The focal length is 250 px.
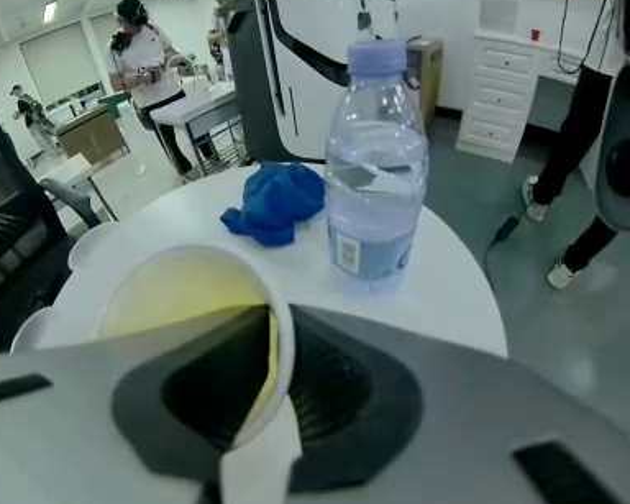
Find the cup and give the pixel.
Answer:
(174, 314)

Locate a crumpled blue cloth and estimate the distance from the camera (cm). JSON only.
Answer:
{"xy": [273, 201], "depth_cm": 25.9}

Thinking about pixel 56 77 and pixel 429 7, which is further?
pixel 56 77

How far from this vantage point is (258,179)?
30.1 cm

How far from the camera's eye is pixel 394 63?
0.092 m

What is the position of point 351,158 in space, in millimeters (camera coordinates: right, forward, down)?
(21, 127, -49)

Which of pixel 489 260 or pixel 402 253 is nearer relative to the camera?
pixel 402 253

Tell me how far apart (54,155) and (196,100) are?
407.9cm

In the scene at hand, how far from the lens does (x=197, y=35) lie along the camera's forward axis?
3.471 metres

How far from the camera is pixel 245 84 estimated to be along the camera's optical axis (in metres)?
0.976

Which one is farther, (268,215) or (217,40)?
(217,40)

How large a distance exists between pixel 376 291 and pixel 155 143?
11.628 feet

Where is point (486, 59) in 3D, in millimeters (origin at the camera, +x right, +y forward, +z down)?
(997, 964, -951)

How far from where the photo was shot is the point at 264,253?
26.5cm

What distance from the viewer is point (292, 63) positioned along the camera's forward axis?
0.792 m

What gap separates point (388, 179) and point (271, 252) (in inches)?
6.54

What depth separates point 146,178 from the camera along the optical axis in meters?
2.050

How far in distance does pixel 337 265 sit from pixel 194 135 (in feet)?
4.647

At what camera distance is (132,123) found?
2.841 meters

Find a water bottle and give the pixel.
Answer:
(376, 174)
